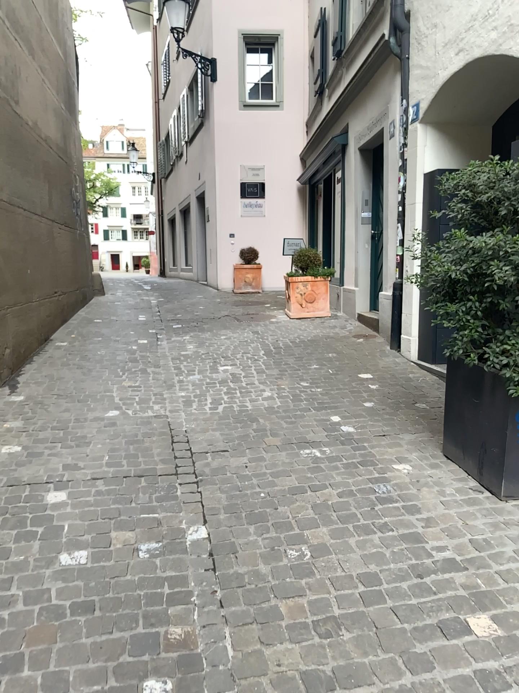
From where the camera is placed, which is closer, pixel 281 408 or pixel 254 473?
pixel 254 473

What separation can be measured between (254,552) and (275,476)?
0.70 m

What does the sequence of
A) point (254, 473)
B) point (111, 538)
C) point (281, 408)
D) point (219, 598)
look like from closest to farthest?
point (219, 598)
point (111, 538)
point (254, 473)
point (281, 408)

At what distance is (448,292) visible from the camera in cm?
302

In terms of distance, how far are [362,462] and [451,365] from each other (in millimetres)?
721

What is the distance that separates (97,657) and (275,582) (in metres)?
0.70

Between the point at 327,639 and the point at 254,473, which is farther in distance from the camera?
the point at 254,473

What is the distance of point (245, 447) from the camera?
3.48 m

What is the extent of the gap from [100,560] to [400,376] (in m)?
3.18

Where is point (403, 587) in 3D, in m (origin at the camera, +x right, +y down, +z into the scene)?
(0.54, 0.93, 2.15)

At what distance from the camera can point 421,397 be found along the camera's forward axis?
428cm

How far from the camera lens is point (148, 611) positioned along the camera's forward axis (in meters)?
2.05

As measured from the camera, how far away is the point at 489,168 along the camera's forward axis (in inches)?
106

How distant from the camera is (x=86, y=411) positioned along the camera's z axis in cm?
403

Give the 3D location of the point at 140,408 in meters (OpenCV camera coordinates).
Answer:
(-0.84, 0.50, 4.12)

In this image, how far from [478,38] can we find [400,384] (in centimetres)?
253

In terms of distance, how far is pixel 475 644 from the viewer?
1865mm

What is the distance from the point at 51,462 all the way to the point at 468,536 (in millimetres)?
2169

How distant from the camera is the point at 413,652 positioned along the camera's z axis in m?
1.85

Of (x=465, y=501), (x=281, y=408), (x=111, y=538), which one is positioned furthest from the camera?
(x=281, y=408)

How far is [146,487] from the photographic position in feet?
9.70

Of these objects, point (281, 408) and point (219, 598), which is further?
point (281, 408)

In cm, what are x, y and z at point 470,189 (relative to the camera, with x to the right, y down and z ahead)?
(107, -75, 291)
